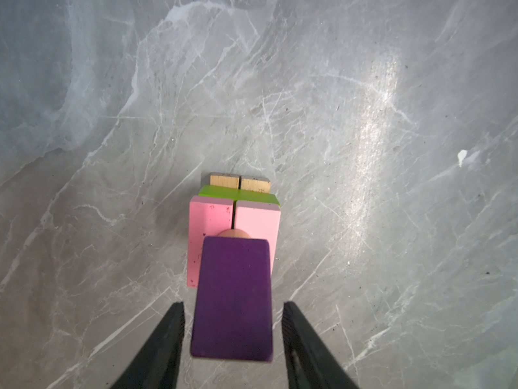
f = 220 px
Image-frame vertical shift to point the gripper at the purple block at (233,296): Up
